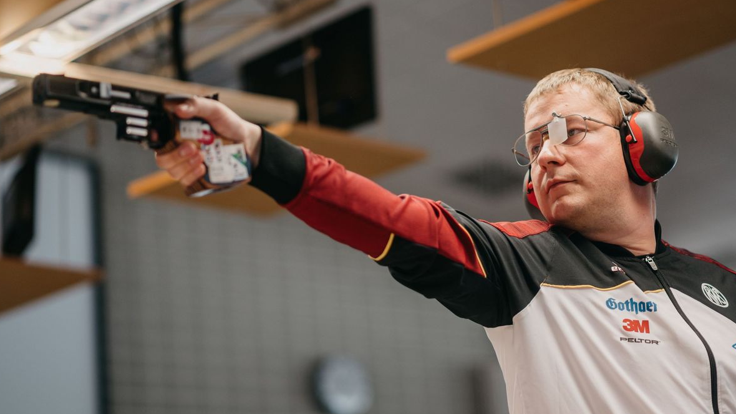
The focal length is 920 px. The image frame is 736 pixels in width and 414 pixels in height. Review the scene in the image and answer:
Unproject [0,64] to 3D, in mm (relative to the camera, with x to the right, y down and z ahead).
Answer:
(-1186, -460, 2964)

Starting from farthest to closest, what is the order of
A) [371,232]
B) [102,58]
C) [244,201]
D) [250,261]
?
[250,261] → [102,58] → [244,201] → [371,232]

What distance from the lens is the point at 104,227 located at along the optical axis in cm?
748

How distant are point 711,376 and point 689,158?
268 inches

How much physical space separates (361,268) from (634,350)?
7827mm

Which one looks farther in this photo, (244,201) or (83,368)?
(83,368)

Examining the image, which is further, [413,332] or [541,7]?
[413,332]

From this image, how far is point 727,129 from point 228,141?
683 centimetres

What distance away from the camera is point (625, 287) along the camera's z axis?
1.55m

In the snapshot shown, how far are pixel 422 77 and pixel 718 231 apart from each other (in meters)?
4.68

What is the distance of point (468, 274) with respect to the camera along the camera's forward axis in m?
1.39

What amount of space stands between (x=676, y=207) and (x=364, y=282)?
3.14 meters

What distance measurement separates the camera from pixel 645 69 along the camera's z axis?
366 centimetres

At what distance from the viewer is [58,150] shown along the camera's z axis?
750 cm

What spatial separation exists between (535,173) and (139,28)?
16.0 ft

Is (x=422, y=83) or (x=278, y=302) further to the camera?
(x=278, y=302)

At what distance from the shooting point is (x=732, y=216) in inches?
363

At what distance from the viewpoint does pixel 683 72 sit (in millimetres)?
6422

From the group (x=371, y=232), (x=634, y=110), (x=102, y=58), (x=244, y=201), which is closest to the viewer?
(x=371, y=232)

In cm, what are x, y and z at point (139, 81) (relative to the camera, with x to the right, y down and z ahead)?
(-89, -49, 360)

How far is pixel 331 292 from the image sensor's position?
29.1 feet

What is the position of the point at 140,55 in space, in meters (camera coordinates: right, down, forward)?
(-1.52, -1.01, 6.14)

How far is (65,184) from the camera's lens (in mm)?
7453
